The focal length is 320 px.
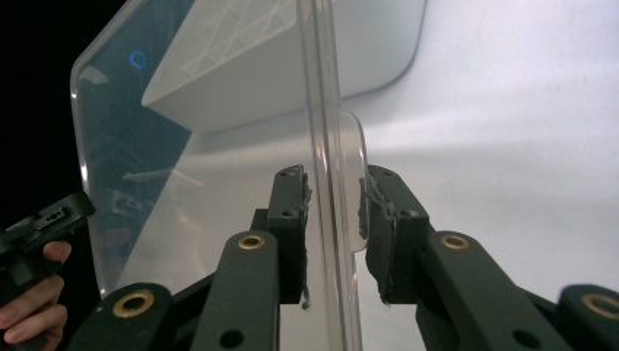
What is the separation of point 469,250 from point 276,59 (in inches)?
6.43

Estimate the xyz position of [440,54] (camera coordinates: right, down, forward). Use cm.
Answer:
(8.6, -7.8, 20.6)

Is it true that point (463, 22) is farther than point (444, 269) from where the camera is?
Yes

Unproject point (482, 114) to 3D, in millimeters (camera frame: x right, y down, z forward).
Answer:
(93, -32, 168)

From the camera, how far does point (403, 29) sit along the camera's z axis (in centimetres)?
20.4

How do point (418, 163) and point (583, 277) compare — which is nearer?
point (583, 277)

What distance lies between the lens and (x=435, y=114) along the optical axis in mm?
188

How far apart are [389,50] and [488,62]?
57mm

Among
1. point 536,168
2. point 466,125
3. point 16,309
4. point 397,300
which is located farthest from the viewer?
point 16,309

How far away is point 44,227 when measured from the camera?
28.4 cm

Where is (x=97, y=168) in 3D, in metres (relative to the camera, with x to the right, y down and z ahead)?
(-0.198, -0.006, 0.295)

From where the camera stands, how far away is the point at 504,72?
171 millimetres

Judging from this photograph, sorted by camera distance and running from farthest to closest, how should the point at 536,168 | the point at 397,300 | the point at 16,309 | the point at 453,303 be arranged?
the point at 16,309
the point at 536,168
the point at 397,300
the point at 453,303

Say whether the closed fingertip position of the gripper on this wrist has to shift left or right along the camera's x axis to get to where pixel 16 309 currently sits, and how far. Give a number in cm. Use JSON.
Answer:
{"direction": "left", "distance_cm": 26.8}

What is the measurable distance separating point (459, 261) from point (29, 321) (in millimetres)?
377

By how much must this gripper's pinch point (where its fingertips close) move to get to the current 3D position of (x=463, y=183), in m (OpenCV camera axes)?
(0.069, -0.002, 0.046)

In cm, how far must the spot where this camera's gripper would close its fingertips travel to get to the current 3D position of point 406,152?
9.3

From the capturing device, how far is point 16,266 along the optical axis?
281 millimetres

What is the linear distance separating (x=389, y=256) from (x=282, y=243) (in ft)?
0.084

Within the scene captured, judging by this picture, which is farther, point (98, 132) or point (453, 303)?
point (98, 132)

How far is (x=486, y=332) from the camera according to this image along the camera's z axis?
47mm

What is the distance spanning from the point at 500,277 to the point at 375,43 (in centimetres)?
16.6

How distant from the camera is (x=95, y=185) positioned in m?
0.298

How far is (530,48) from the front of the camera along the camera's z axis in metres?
0.167

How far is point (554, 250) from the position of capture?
122 mm

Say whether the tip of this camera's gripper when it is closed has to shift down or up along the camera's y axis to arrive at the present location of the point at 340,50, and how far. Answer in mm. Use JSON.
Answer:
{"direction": "up", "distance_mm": 84}

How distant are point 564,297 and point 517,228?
8.9 centimetres
